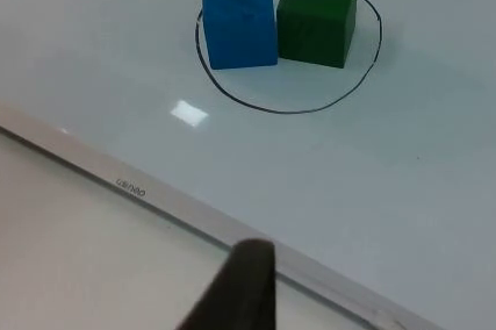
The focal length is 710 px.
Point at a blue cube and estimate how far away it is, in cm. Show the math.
Position in the image: (239, 24)
Edge pixels: (203, 22), (275, 17)
Size in the image = √((275 − 203)² + (22 − 17)²) = 72 px
Physical size ≈ 4.9 cm
Depth = focal length × physical size ÷ size in the image = 710 × 4.9 ÷ 72 = 48.3 cm
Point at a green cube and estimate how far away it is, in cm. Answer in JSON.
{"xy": [317, 8], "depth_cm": 48.1}
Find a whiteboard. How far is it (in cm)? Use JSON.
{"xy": [466, 191], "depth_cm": 44.6}
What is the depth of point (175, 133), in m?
0.478
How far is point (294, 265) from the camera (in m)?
0.413
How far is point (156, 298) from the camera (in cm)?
40.2
